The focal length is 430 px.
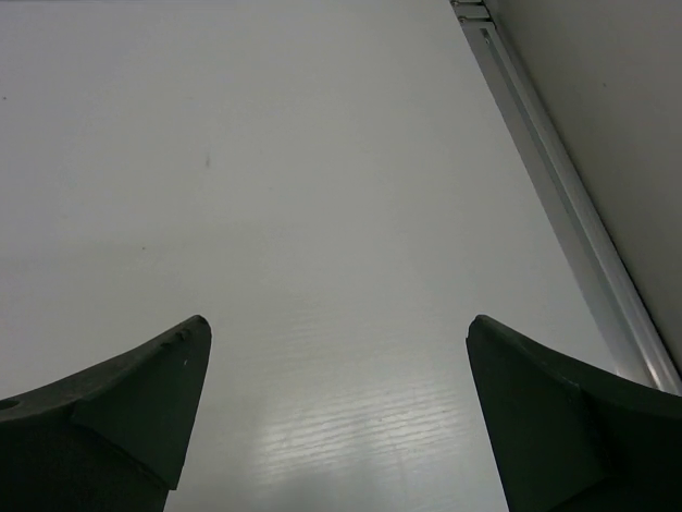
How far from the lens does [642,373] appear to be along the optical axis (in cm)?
30.0

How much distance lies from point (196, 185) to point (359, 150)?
0.447 ft

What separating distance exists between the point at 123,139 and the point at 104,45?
0.119 m

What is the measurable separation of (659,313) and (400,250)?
21.7cm

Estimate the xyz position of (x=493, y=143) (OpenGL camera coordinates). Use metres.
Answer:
(0.136, 0.101, -0.382)

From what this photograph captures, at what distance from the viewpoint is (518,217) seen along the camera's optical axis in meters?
0.347

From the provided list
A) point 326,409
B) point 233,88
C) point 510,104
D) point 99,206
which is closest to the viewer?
point 326,409

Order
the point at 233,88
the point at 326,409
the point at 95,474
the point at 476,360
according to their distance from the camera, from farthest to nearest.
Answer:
the point at 233,88
the point at 326,409
the point at 476,360
the point at 95,474

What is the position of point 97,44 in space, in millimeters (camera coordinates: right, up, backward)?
(-226, 196, -396)

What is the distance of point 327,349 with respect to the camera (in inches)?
11.23

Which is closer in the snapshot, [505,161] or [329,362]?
[329,362]

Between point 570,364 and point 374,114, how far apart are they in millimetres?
326

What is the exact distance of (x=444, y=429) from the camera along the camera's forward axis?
0.268 metres

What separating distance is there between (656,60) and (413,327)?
0.951 feet

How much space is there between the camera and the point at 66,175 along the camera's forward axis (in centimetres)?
32.9

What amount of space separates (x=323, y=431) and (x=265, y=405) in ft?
0.129

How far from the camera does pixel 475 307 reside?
0.307 m

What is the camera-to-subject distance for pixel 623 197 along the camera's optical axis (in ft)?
1.231

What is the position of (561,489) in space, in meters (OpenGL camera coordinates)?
(0.045, -0.048, -0.086)

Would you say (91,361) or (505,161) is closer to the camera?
(91,361)

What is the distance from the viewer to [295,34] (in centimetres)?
42.6

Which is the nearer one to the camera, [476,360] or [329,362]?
[476,360]

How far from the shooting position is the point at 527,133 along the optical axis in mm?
400
